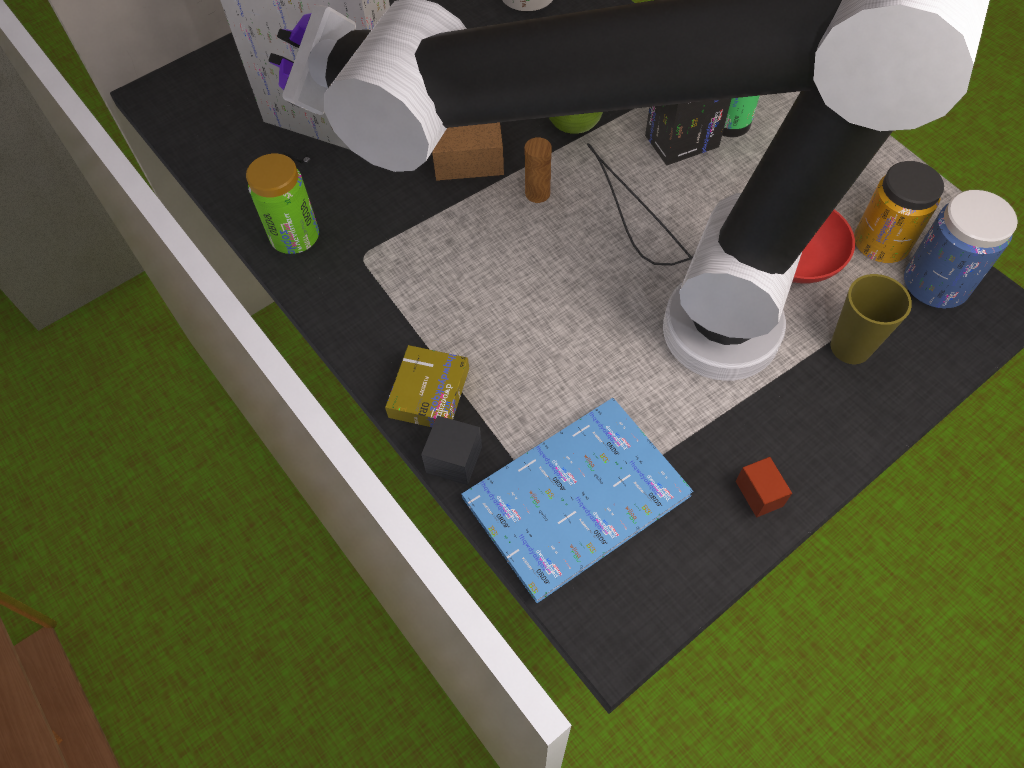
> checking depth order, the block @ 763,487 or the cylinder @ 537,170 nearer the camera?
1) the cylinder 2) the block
2
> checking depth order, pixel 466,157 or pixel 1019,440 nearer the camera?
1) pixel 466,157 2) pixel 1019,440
1
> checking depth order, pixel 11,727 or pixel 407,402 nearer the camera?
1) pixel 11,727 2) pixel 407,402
2
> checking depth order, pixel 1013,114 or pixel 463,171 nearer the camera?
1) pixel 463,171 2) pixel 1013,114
1
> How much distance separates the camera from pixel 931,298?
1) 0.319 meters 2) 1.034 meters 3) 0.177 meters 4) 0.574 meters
2
